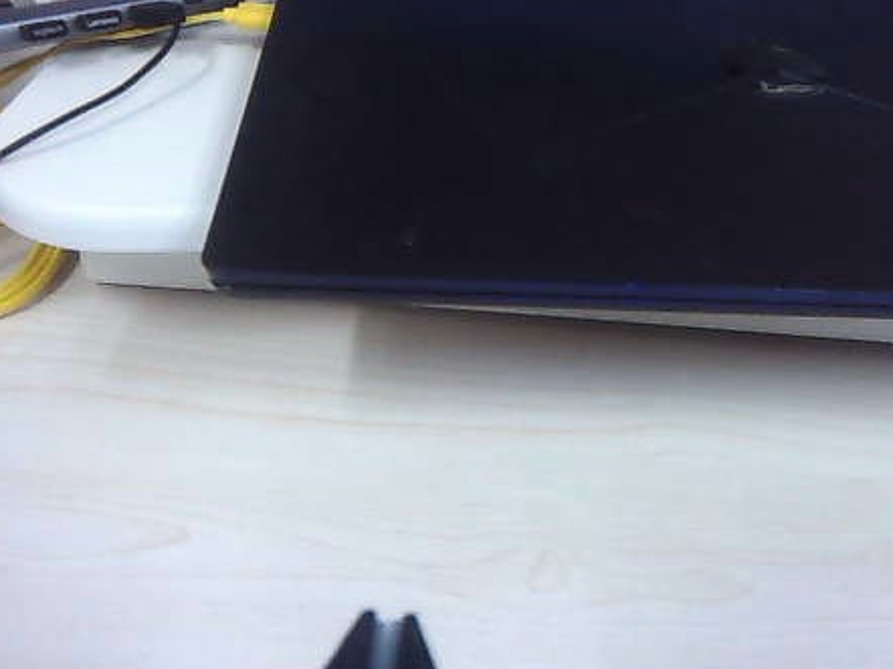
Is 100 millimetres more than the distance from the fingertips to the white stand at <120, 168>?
No

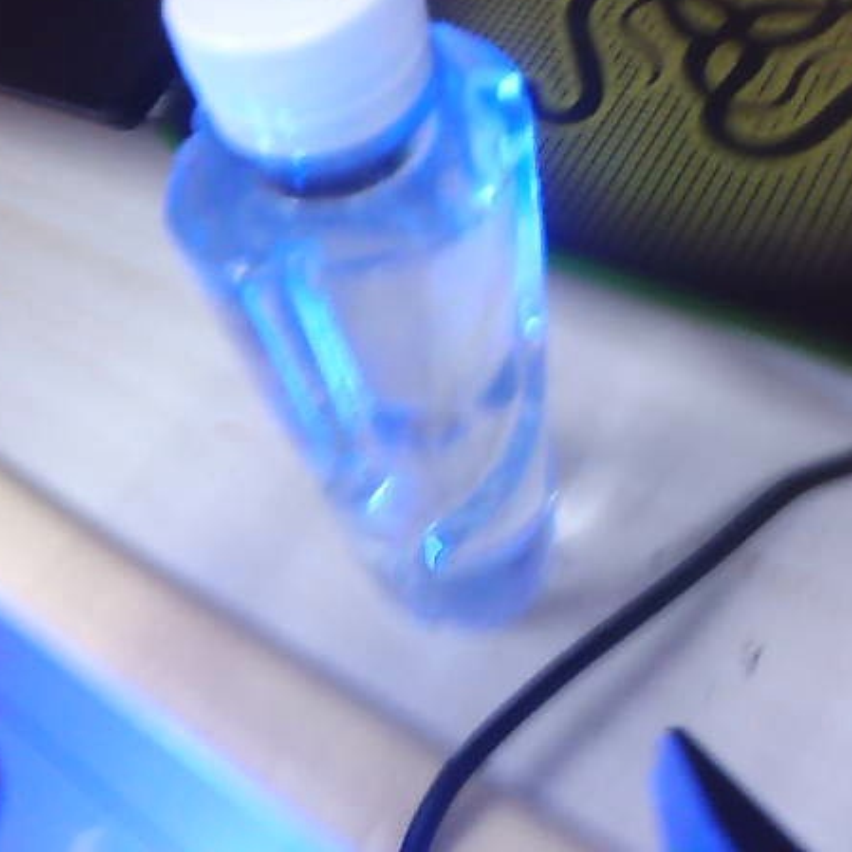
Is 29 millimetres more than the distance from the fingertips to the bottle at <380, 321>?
No

